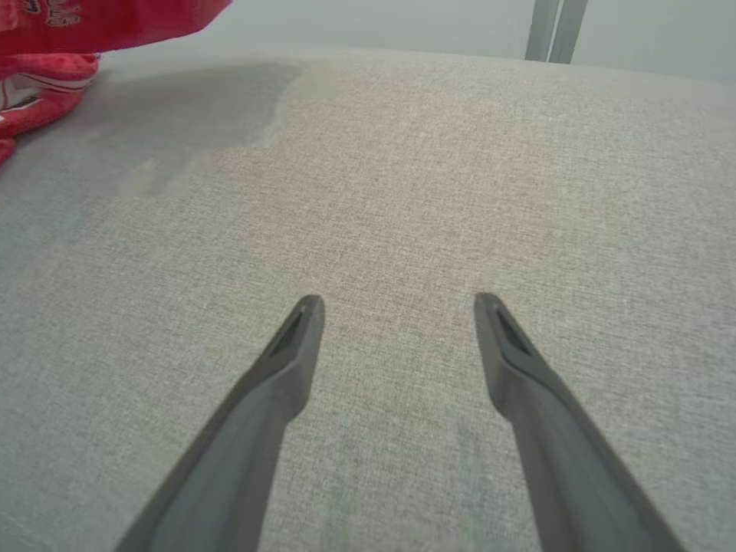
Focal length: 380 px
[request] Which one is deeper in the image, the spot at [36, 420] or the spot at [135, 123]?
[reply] The spot at [135, 123].
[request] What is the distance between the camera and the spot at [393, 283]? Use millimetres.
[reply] ~198 mm.
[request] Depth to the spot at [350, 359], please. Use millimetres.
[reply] ~179 mm.
